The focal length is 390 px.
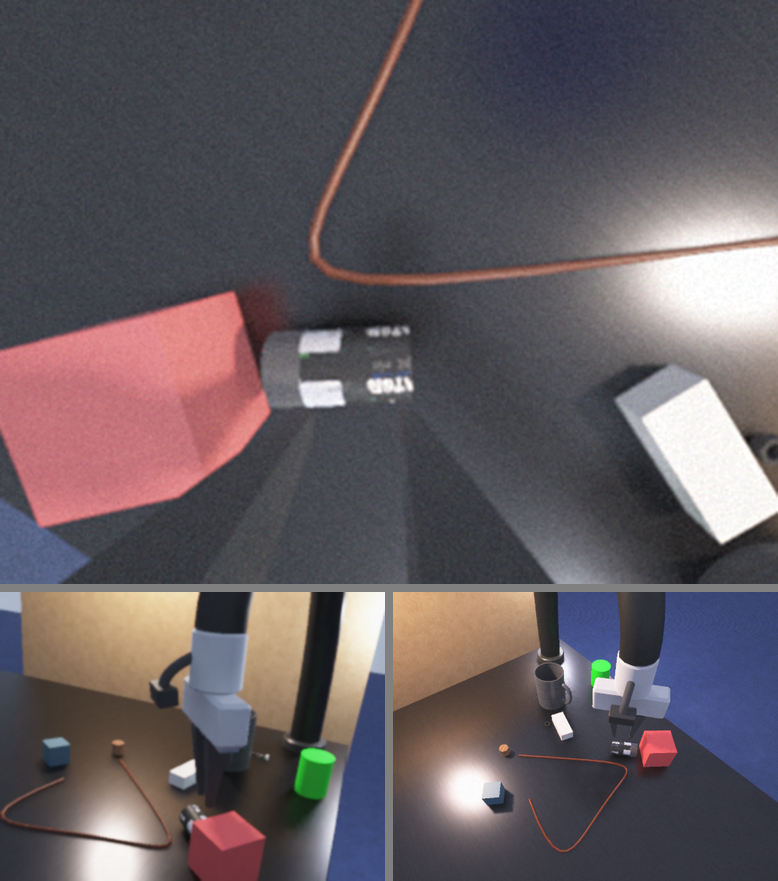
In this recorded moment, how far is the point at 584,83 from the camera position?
172 millimetres

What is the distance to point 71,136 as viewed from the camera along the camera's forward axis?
180 millimetres

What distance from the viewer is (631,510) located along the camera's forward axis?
196 mm

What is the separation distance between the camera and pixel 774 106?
0.562 ft

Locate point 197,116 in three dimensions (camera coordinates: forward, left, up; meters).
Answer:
(0.178, 0.086, 0.078)

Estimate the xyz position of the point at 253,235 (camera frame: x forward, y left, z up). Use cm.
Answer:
(18.4, 6.3, 2.6)

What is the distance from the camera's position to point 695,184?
17.6 centimetres

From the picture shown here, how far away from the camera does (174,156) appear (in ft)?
0.592

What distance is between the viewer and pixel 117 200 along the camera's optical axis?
0.602 ft

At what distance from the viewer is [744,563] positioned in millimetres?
190

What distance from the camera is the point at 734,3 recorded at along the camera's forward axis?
0.167m
